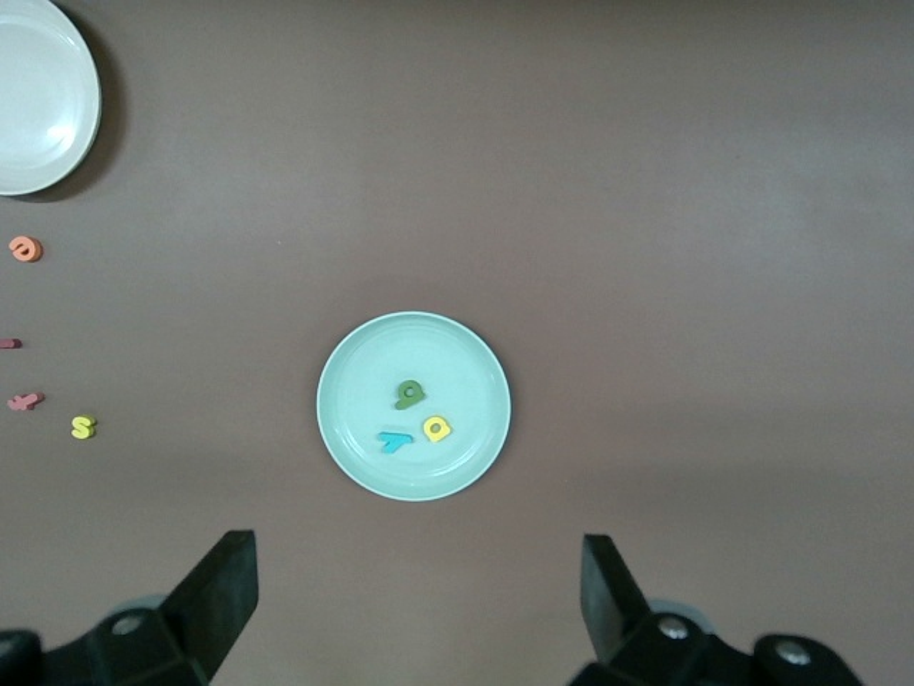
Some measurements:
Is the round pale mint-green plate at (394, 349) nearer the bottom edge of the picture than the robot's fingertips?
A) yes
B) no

B

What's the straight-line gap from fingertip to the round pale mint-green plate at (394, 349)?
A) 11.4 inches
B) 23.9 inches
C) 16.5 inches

C

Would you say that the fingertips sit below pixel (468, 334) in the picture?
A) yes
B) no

A

